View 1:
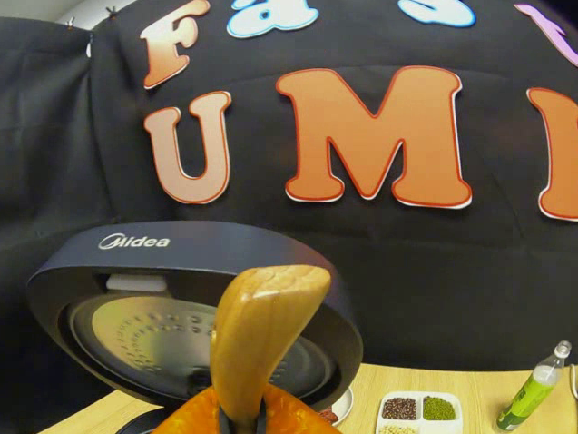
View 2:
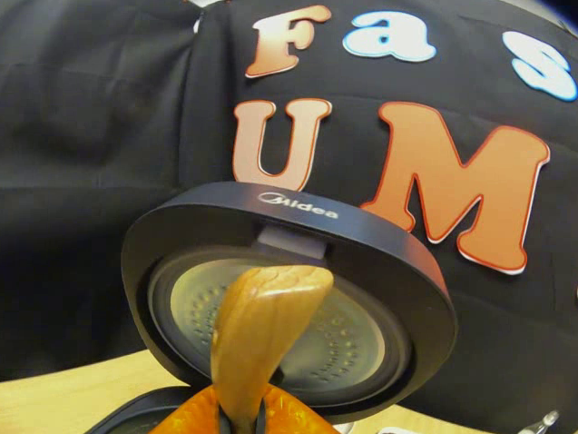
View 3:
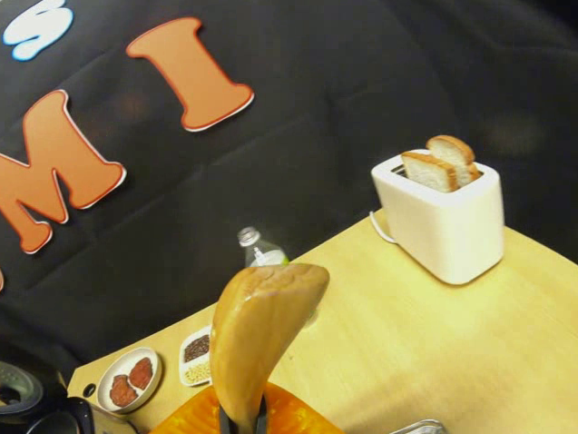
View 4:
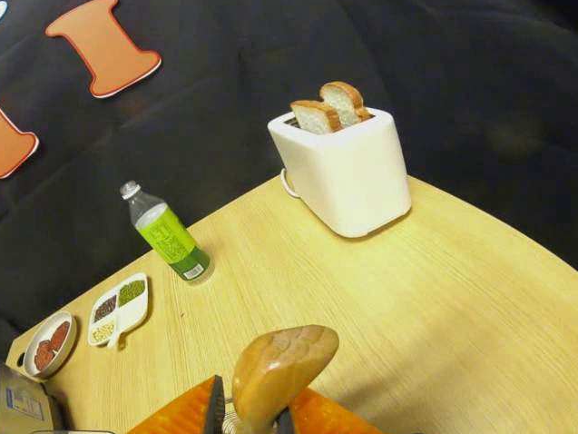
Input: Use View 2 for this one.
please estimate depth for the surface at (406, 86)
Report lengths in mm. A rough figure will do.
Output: 573mm
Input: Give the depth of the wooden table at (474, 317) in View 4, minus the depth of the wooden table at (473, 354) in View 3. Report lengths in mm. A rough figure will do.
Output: -36mm
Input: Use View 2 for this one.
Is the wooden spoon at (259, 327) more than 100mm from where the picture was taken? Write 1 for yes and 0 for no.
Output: 0
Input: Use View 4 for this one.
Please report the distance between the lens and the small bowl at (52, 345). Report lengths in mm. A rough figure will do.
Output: 415mm
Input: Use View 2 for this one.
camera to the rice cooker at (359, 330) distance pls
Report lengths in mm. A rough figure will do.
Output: 155mm
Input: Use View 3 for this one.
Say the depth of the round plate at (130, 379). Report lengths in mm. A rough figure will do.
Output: 468mm
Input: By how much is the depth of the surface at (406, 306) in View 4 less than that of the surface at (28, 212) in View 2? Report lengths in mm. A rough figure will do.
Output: 277mm
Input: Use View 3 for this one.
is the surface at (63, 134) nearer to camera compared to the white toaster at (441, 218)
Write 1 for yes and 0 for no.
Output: 0
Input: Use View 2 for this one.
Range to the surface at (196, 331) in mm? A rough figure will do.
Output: 203mm
